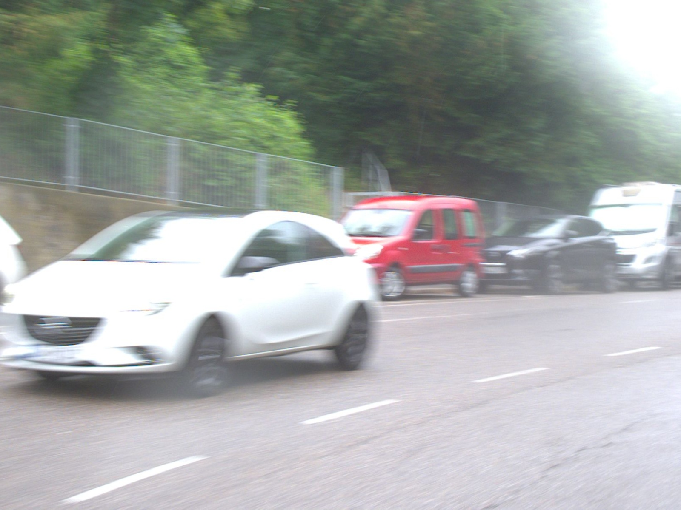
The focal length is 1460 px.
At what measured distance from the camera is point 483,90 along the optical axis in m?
34.5

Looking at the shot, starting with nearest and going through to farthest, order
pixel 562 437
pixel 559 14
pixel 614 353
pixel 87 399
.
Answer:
pixel 562 437 → pixel 87 399 → pixel 614 353 → pixel 559 14

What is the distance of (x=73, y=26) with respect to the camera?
1989cm

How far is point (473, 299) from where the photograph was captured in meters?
22.9

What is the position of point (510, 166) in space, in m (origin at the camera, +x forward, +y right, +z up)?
(37.18, 4.34, 2.24)

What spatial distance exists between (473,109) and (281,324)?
77.7ft

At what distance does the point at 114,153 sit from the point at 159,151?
1.71m

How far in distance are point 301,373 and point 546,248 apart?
1568 centimetres

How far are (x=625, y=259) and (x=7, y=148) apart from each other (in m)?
13.3

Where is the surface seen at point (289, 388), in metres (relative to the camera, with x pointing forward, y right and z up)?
(12.02, -0.42, -1.10)

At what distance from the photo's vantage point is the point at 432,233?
24941 mm

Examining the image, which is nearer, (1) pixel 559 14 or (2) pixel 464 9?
(2) pixel 464 9

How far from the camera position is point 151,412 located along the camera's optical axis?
10.3 metres

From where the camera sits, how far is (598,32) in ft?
119

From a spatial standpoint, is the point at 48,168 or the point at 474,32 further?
the point at 474,32

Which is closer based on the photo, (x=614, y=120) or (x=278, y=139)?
(x=278, y=139)

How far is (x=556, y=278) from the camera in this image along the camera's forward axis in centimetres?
2793

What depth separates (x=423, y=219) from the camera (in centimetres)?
2434

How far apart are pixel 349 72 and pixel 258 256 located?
23.9 metres

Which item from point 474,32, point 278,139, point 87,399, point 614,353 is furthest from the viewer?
point 474,32

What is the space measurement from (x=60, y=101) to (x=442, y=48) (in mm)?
12428

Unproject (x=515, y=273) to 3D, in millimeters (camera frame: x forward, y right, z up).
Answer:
(27992, 3351, -343)

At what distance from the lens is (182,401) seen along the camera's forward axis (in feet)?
35.8
